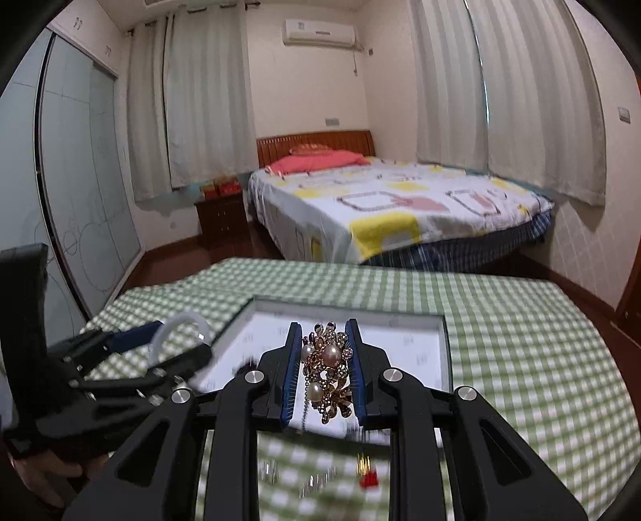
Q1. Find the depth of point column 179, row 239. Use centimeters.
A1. 234.4 centimeters

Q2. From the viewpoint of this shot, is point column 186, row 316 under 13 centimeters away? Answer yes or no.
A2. No

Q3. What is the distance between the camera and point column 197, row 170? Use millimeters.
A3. 2056 millimeters

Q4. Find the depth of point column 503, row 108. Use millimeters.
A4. 1034 millimeters

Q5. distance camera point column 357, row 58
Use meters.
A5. 2.209 meters

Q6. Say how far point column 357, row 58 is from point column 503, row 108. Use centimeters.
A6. 209.8 centimeters

